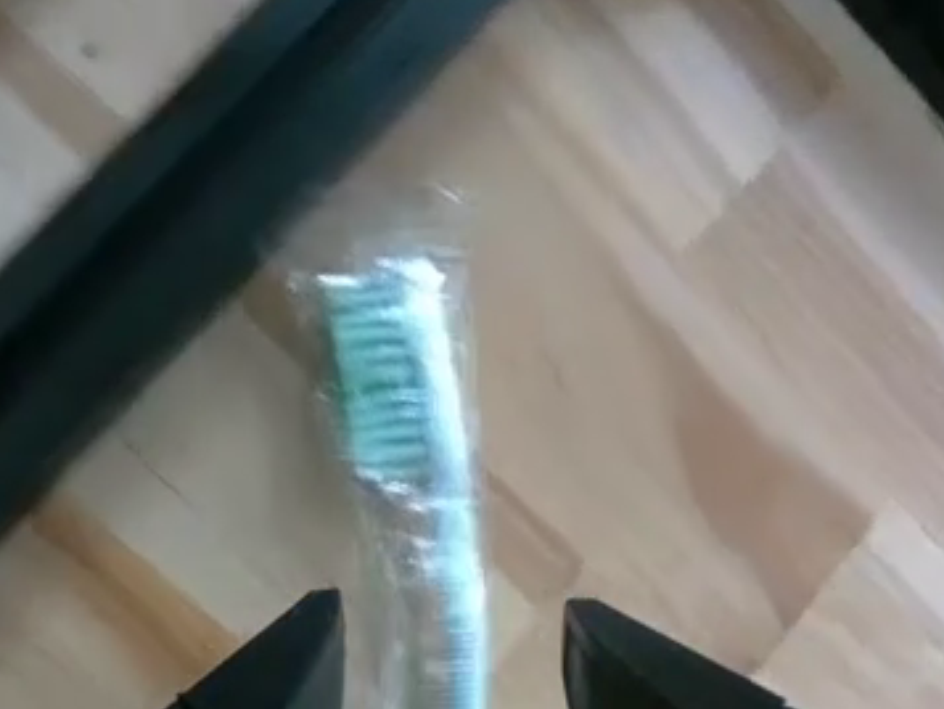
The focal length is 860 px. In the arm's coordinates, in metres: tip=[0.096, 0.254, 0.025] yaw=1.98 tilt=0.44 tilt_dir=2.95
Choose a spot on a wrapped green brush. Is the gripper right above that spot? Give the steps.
Wrapped green brush: pixel (413, 570)
Going straight down, the gripper lands at: (423, 617)
Error right in the picture ≈ 0.000 m
Error up in the picture ≈ 0.007 m
Picture right, in the arm's axes = (cos(yaw), sin(yaw)) = (cos(1.98), sin(1.98)) = (-0.398, 0.917)
Picture up, in the arm's axes = (-sin(yaw), cos(yaw)) = (-0.917, -0.398)
Move = error right * picture right + error up * picture up = 0.000 * (-0.398, 0.917) + 0.007 * (-0.917, -0.398) = (-0.006, -0.003) m
New position = tip + move = (0.096, 0.254) + (-0.006, -0.003) = (0.090, 0.251) m
Length of the move = sqrt((-0.006)^2 + (-0.003)^2) = 0.007 m
Lined up (within 0.02 m)? 0.007 < 0.02, so yes
